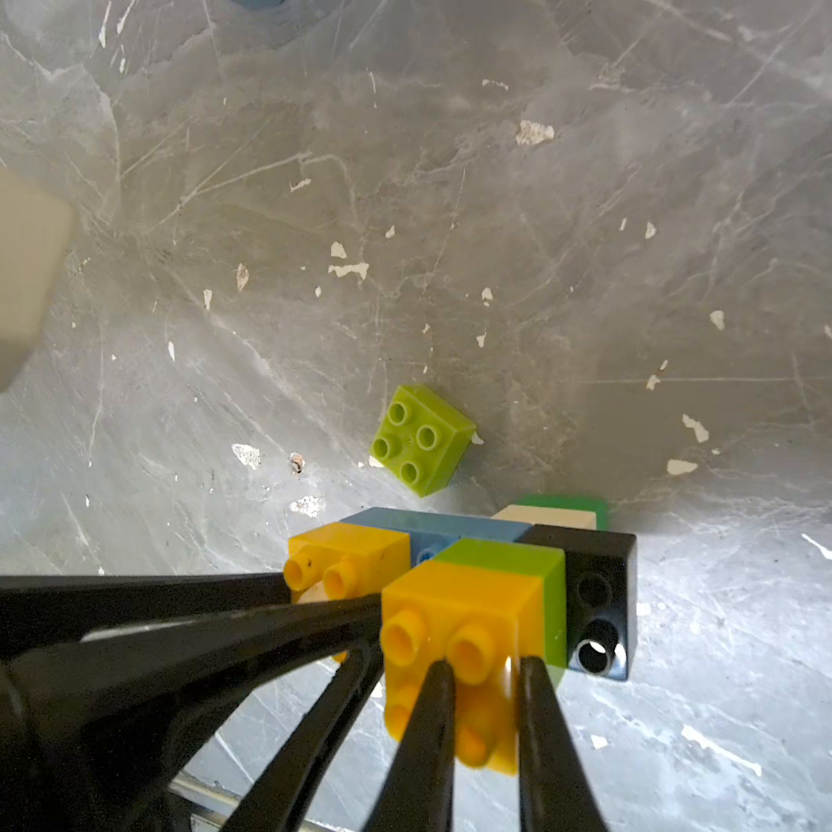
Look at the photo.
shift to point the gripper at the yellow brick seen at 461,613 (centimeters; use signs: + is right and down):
-0.4, -2.0
